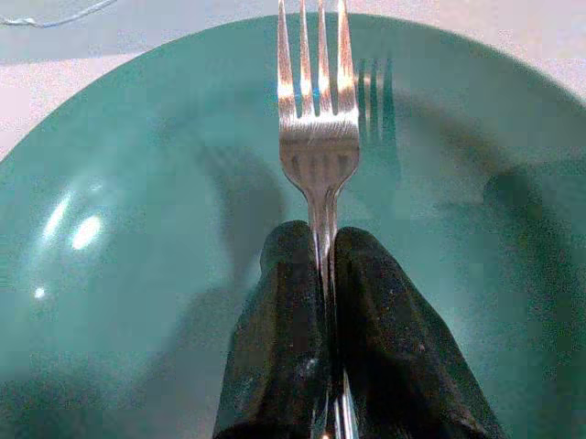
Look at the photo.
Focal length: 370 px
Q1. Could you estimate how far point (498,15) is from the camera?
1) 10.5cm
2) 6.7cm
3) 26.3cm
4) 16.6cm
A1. 4

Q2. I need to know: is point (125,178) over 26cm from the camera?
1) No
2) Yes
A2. 1

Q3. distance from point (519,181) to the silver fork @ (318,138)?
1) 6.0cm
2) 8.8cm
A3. 1

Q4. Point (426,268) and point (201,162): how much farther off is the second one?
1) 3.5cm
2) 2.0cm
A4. 1

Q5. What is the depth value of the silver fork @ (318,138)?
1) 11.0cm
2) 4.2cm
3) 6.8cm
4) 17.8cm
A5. 1

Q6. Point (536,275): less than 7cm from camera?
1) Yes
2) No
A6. 2

